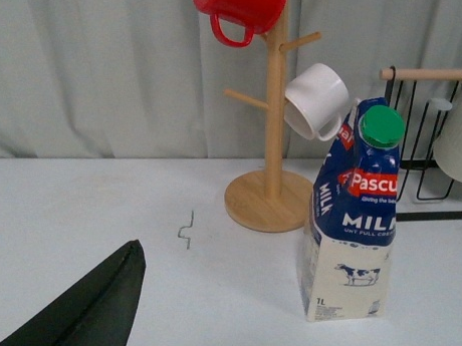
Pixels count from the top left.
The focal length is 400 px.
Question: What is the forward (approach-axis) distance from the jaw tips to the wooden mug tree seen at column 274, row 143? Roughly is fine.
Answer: The wooden mug tree seen at column 274, row 143 is 35 centimeters ahead.

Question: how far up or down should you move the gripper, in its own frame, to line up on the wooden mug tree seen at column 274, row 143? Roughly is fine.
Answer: The gripper's vertical error to the wooden mug tree seen at column 274, row 143, expressed in its own frame, is 15 centimeters down.

